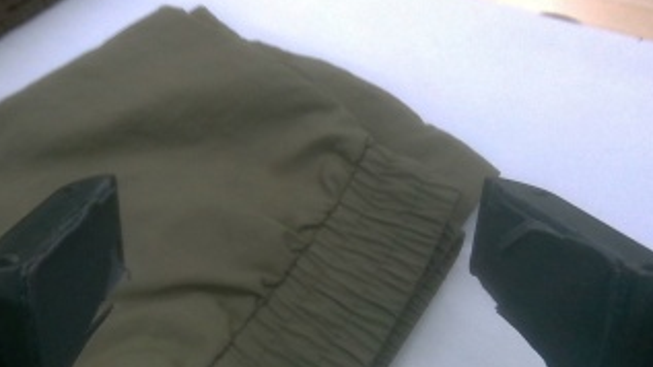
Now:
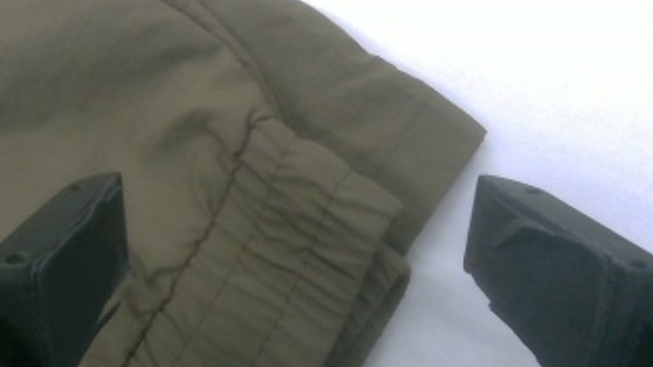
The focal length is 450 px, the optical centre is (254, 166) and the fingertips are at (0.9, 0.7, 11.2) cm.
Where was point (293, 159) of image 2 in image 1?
[396, 164]
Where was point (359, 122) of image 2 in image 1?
[425, 157]
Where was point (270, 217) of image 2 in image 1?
[381, 197]
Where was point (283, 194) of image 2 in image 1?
[390, 183]
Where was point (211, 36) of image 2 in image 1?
[331, 98]
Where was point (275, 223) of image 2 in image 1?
[383, 200]
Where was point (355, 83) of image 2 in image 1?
[421, 136]
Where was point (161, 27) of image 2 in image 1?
[300, 89]
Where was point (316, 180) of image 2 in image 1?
[413, 173]
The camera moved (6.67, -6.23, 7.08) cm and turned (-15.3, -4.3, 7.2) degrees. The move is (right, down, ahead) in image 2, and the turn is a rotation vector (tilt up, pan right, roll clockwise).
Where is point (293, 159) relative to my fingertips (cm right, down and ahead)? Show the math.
In image 1: (396, 164)
Lens distortion: small
With the camera's turn undone = (396, 164) rotated by (15.3, 4.3, -7.2) degrees = (432, 17)
Shift in y = 17 - 159 = -142 px
Pixels from centre = 17 - 166 = -149 px
Depth = (focal length * move down - pixels from centre * move ahead) / shift = (450 * (-6.23) - (-149) * 7.08) / (-142) = (-2803.5 - (-1054.92)) / (-142) = -1748.58 / (-142) = 12.3 cm
Right of the camera = (x - centre x) * depth / focal length = (293 - 254) * 12.3 / 450 = 1.1 cm
Down from the camera = (y - centre y) * depth / focal length = (159 - 166) * 12.3 / 450 = -0.2 cm
From the fingertips = (right, down, depth) - fingertips = (1.1, -0.2, 12.3) - (0.9, 0.7, 11.2) = (0.2, -0.9, 1.1) cm
If I closed now, would that point be between the fingertips? maybe
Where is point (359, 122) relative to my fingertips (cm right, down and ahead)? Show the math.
In image 1: (425, 157)
Lens distortion: small
With the camera's turn undone = (425, 157) rotated by (15.3, 4.3, -7.2) degrees = (464, 5)
Shift in y = 5 - 122 = -117 px
Pixels from centre = 5 - 166 = -161 px
Depth = (focal length * move down - pixels from centre * move ahead) / shift = (450 * (-6.23) - (-161) * 7.08) / (-117) = (-2803.5 - (-1139.88)) / (-117) = -1663.62 / (-117) = 14.2 cm
Right of the camera = (x - centre x) * depth / focal length = (359 - 254) * 14.2 / 450 = 3.3 cm
Down from the camera = (y - centre y) * depth / focal length = (122 - 166) * 14.2 / 450 = -1.4 cm
From the fingertips = (right, down, depth) - fingertips = (3.3, -1.4, 14.2) - (0.9, 0.7, 11.2) = (2.4, -2.1, 3.0) cm
If I closed now, would that point be between the fingertips? no
